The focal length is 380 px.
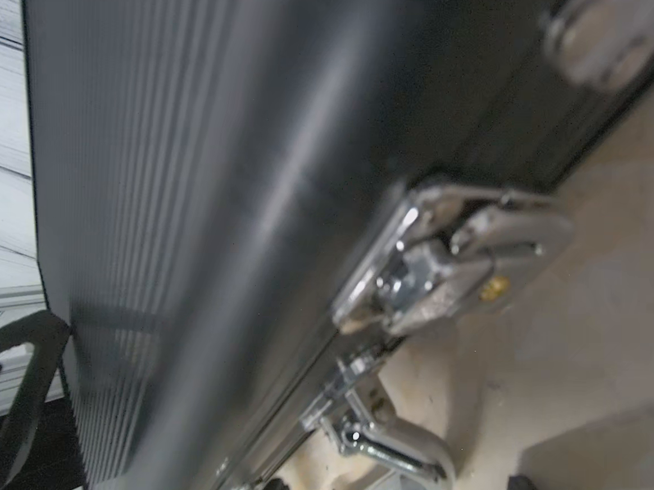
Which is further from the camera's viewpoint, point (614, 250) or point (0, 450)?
point (0, 450)

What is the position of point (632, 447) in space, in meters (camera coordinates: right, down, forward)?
(0.058, 0.036, 0.060)

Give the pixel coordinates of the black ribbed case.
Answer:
[216,146]

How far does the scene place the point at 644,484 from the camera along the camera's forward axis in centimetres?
5.9

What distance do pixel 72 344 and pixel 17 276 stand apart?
741mm

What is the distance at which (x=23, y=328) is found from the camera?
0.190 m

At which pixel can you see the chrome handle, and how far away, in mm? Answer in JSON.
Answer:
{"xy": [393, 460], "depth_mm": 89}

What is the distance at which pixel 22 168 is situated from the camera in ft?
2.058

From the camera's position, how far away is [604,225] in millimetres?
63

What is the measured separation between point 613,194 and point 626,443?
4.5 cm

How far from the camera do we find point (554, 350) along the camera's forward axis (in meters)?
0.072

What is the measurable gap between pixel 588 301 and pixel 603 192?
2.0cm

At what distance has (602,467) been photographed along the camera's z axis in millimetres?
65

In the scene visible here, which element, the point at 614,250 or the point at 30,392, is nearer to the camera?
the point at 614,250

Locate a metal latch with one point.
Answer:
(449, 261)

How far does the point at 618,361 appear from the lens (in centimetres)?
6.2

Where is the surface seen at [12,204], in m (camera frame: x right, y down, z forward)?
(-0.461, -0.054, 0.678)

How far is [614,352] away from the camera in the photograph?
0.205 ft

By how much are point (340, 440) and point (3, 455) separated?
17.9 centimetres
